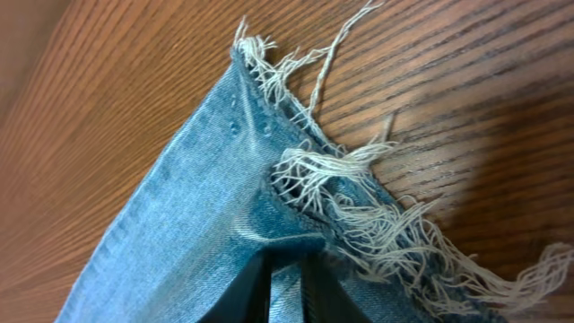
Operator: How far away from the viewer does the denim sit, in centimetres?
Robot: 13.2
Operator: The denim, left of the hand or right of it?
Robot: left
